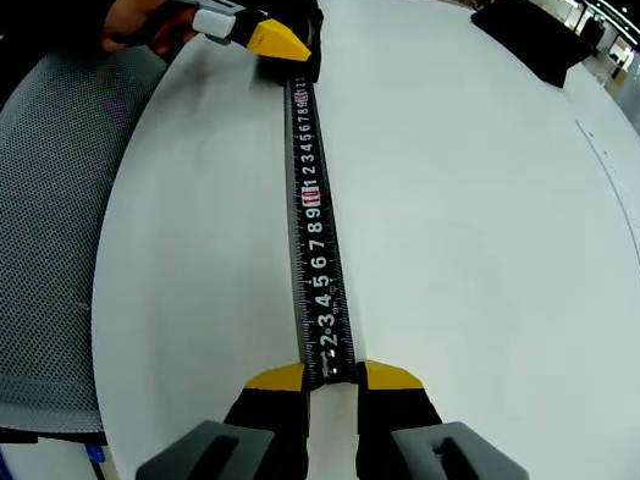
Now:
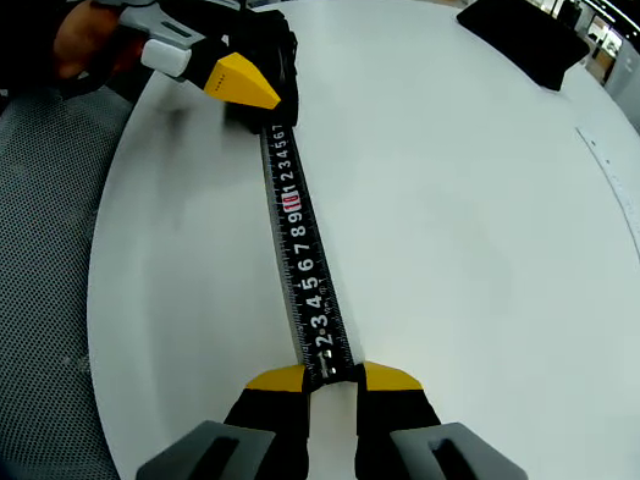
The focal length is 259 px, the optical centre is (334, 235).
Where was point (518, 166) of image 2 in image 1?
[515, 142]
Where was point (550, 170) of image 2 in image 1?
[546, 151]
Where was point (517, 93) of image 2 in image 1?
[520, 87]
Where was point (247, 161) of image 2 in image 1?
[272, 112]
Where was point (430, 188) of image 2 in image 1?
[432, 145]
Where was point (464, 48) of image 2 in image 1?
[475, 45]
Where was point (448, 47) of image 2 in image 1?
[460, 42]
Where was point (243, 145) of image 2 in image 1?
[270, 101]
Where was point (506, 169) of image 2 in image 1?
[503, 141]
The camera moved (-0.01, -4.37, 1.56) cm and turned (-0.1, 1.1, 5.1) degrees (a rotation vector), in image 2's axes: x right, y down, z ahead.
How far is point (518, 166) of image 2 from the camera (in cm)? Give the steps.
In image 1: (515, 142)
Lens distortion: too large to triangulate
Estimated depth: about 17.6 cm
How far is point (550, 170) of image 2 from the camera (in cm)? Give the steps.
In image 1: (546, 151)
Lens distortion: too large to triangulate
Estimated depth: about 17.8 cm
